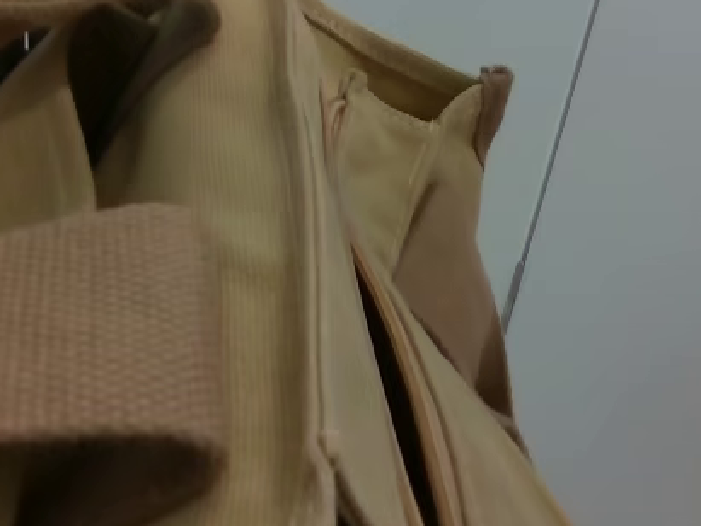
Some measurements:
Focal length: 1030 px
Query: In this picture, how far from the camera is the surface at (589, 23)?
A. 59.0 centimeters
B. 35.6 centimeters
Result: A. 59.0 centimeters
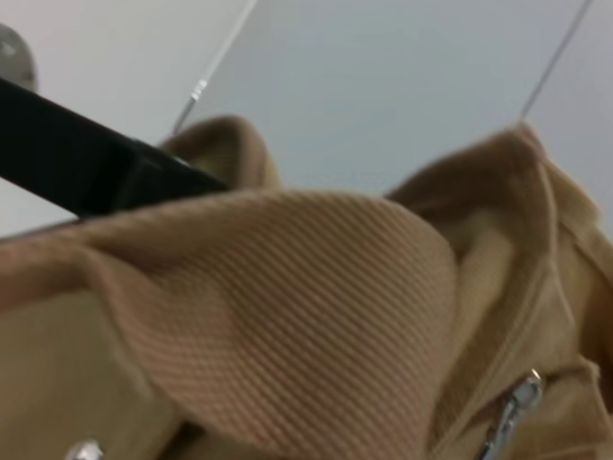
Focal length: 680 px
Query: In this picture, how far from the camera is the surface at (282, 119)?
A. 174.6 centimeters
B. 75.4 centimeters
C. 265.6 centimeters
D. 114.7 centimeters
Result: B. 75.4 centimeters
